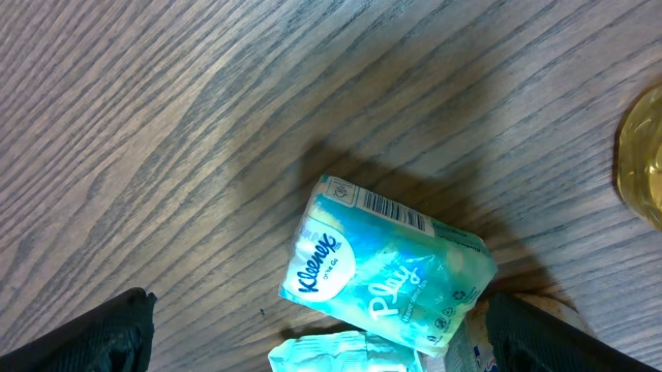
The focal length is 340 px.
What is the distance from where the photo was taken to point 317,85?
0.13 meters

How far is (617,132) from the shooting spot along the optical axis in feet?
0.40

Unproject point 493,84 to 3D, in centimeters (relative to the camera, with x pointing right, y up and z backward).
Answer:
(6.1, 3.7, -12.3)

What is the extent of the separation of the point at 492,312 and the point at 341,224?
0.173 ft

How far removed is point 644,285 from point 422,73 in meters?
0.13

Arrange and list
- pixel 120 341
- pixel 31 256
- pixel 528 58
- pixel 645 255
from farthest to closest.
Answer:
pixel 31 256, pixel 645 255, pixel 528 58, pixel 120 341

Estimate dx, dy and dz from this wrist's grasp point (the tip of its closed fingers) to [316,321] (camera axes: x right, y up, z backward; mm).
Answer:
(-6, -39, -85)

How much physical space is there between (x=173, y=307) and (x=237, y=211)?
0.266ft

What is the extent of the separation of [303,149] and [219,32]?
0.185 ft

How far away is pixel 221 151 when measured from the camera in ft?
0.49

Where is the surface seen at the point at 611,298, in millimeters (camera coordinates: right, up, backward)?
(126, -51, -148)

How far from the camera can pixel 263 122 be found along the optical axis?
142 mm

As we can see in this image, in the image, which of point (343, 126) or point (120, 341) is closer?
point (120, 341)

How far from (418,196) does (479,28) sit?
6.8 centimetres

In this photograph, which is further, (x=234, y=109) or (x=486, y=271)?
(x=234, y=109)

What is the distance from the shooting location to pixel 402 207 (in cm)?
14.0

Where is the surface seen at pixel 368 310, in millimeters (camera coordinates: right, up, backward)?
(15, -48, -128)

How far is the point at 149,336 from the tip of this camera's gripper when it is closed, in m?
0.05

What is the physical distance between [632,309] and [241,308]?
7.40 inches

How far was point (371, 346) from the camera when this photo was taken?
0.18 meters

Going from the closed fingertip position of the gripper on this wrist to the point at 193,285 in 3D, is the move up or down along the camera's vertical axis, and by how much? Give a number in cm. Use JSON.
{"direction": "down", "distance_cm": 2.1}

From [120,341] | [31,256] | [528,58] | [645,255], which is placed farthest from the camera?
[31,256]

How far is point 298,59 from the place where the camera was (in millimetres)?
130

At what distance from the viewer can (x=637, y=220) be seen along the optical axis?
13.4 centimetres

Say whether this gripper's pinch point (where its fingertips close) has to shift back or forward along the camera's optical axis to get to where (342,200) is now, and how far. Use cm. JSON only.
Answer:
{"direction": "forward", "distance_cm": 2.7}

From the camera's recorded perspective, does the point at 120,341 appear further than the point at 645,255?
No

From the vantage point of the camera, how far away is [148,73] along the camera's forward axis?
142 millimetres
